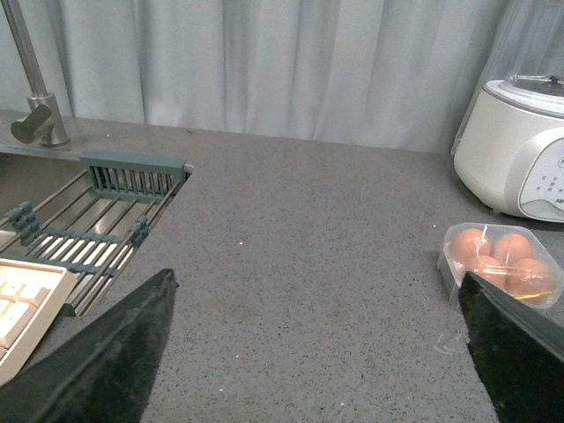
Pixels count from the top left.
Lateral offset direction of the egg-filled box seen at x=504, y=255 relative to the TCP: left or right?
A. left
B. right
B
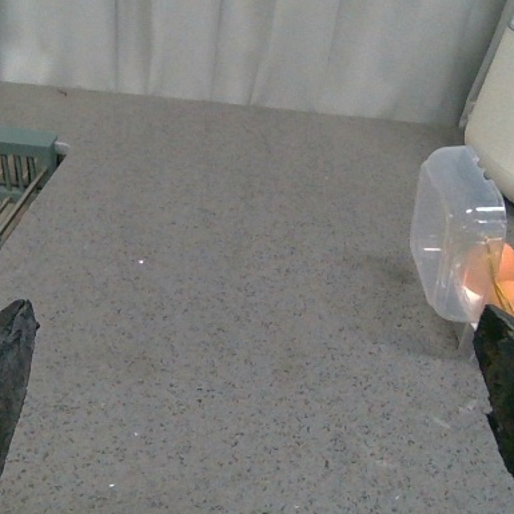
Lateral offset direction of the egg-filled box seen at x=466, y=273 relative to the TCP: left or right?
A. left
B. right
B
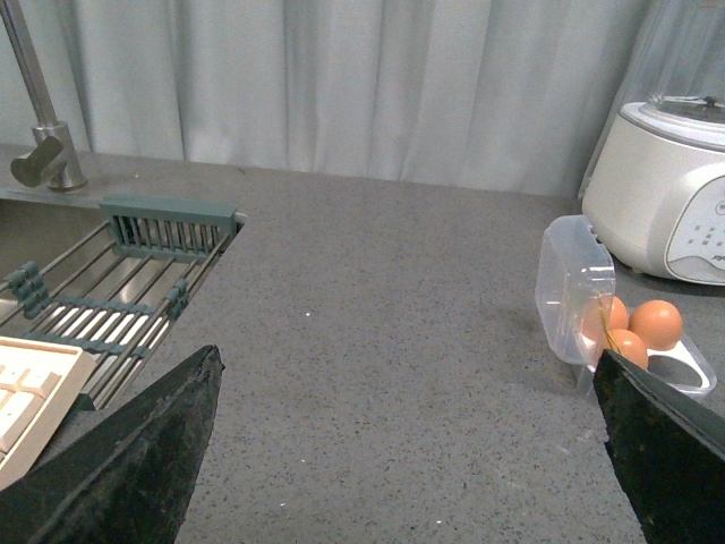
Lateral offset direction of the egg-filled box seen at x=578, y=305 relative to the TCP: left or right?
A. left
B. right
B
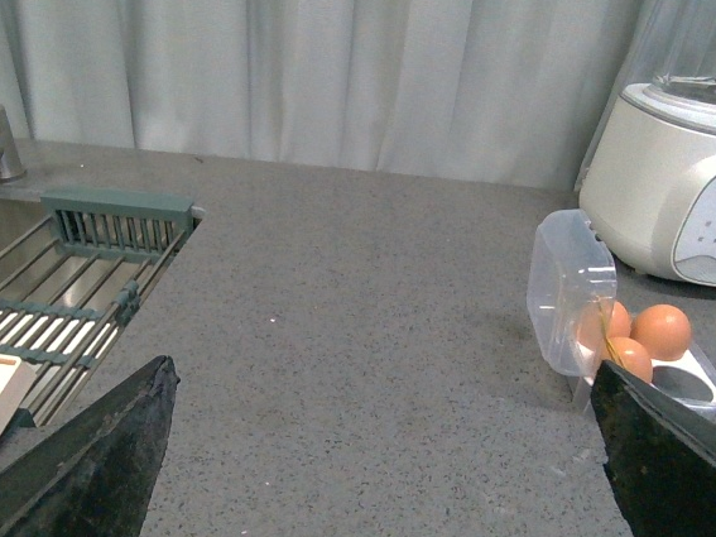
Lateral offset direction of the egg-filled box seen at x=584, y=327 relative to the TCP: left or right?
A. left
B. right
B
